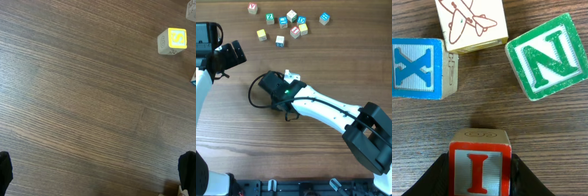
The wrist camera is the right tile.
Is the gap between the fingertips and the cream cube at (470, 25) smaller than 3.6 centimeters?
Nope.
Tell me how far the end effector's fingertips are from the red-faced letter cube at (479, 171). [cm] A rough figure will do. Tell me briefly.
1 centimeter from the fingertips.
